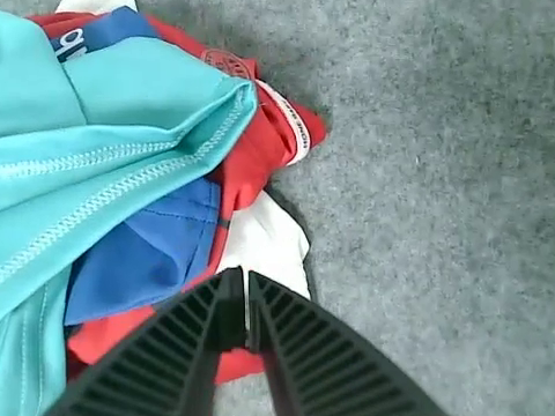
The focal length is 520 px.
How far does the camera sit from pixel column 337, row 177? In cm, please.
28.1 cm.
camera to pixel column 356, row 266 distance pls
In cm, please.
It's 27.9 cm away.
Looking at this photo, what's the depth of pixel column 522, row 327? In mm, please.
Around 264 mm.
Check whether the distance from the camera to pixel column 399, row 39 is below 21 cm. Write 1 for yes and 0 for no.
0
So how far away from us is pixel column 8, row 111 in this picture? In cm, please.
It's roughly 21.5 cm from the lens.
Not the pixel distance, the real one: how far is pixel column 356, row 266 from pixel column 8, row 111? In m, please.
Roughly 0.181 m.
